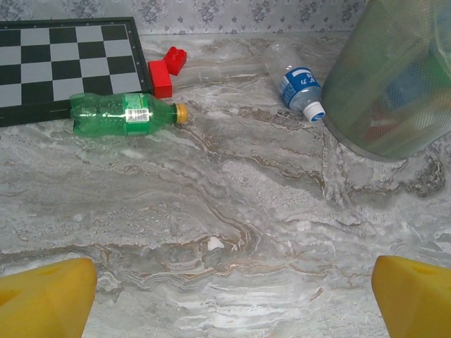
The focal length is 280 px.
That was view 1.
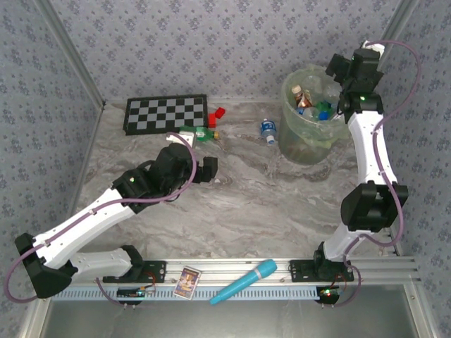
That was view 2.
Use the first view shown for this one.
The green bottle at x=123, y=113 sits 38 centimeters from the camera.
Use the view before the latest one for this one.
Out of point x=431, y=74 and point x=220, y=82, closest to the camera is point x=431, y=74.
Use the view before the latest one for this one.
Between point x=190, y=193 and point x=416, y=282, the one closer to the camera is point x=416, y=282.
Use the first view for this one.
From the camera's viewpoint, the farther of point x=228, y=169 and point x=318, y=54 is point x=318, y=54.
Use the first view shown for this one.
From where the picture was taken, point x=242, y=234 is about 38 centimeters away.
